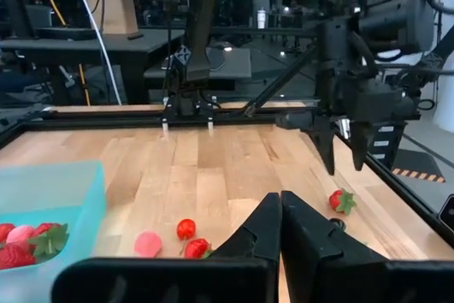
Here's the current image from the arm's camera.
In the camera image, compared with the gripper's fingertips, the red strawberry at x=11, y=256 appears lower.
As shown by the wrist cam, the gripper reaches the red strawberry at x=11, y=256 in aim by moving down.
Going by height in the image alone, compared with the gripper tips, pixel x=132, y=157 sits higher.
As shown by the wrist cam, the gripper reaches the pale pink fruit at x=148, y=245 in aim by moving down.
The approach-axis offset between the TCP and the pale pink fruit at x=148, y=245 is 16.6 centimetres.
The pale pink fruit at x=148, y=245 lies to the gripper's left.
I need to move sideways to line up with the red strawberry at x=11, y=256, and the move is 26.5 centimetres to the left.
